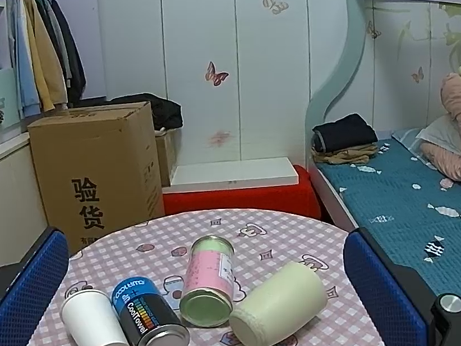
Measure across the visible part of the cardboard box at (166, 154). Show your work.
True size ≈ 27.3 cm
Endpoints: (166, 130), (166, 186)
Size in pixels = 186 − 130 = 56 px
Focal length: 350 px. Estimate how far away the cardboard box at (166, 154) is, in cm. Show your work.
Depth = focal length × true size / size in pixels = 350 × 27.3 / 56 = 170.6 cm
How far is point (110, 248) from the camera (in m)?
0.609
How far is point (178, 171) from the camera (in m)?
1.868
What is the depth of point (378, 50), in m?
1.756
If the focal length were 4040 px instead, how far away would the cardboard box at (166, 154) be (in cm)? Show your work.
Depth = focal length × true size / size in pixels = 4040 × 27.3 / 56 = 1969.5 cm
